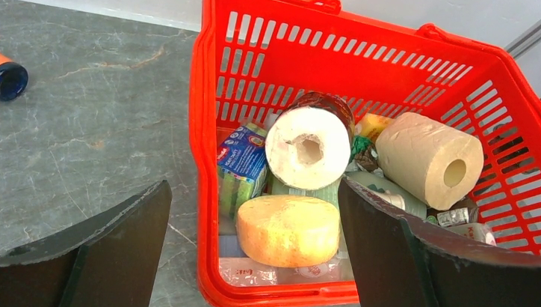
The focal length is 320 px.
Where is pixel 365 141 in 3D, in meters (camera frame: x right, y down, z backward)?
(0.155, -0.021, -0.538)

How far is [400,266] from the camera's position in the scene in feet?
0.290

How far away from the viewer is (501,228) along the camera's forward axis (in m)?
0.444

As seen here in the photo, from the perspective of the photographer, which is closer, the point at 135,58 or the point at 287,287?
the point at 287,287

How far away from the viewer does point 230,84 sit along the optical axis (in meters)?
0.482

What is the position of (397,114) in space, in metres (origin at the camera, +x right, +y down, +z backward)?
(0.218, -0.067, -0.565)

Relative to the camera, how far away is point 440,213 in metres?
0.499

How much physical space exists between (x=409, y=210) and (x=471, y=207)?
0.266 feet

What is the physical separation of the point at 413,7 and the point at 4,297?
2.506 feet

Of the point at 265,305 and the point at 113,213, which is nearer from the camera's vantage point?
the point at 113,213

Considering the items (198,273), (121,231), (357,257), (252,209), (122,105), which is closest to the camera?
(121,231)

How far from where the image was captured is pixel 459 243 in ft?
0.266

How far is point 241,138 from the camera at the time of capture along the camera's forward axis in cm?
41.6

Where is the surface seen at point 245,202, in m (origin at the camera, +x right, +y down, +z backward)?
(-0.029, 0.056, -0.370)

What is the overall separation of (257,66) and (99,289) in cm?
42.4

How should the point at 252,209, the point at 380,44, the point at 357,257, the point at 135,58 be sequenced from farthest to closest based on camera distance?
1. the point at 135,58
2. the point at 380,44
3. the point at 252,209
4. the point at 357,257

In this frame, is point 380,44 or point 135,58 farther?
point 135,58

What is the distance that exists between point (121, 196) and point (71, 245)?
384 millimetres

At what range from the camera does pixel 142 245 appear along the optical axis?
11.0cm

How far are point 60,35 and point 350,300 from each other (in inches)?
22.63

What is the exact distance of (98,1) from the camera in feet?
1.816

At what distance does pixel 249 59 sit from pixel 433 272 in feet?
1.445

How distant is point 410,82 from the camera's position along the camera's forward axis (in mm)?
497
